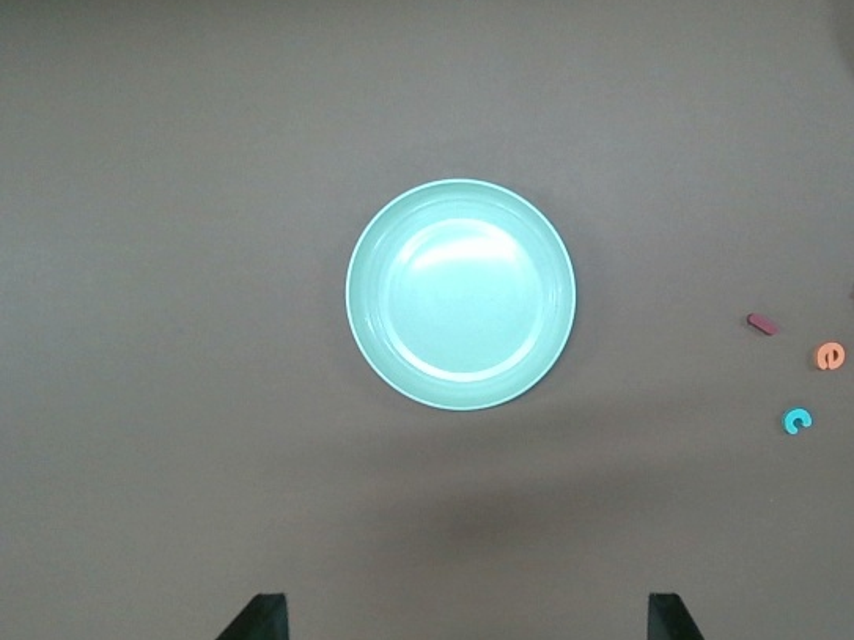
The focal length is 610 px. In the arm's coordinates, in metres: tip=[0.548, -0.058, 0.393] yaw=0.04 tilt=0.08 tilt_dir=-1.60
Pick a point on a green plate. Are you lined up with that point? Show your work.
Green plate: at (460, 296)
Where the gripper would land: (498, 374)
Error right in the picture ≈ -0.033 m
Error up in the picture ≈ 0.070 m
Picture right, in the arm's axes = (cos(yaw), sin(yaw)) = (cos(0.04), sin(0.04)) = (0.999, 0.040)
Picture up, in the arm's axes = (-sin(yaw), cos(yaw)) = (-0.040, 0.999)
Move = error right × picture right + error up × picture up = -0.033 × (0.999, 0.040) + 0.070 × (-0.040, 0.999) = (-0.036, 0.069) m
Goal = tip + move = (0.548, -0.058) + (-0.036, 0.069) = (0.512, 0.011) m
Length of the move = √((-0.036)² + 0.069²) = 0.078 m
Lined up (within 0.02 m)? 0.078 ≥ 0.02, so no
